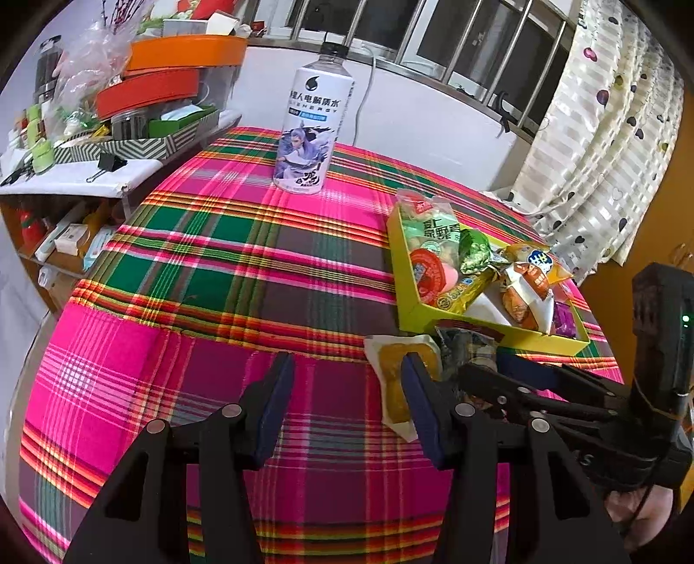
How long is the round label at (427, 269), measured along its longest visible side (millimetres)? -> 43 millimeters or so.
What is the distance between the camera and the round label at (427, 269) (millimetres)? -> I'd say 209 millimeters.
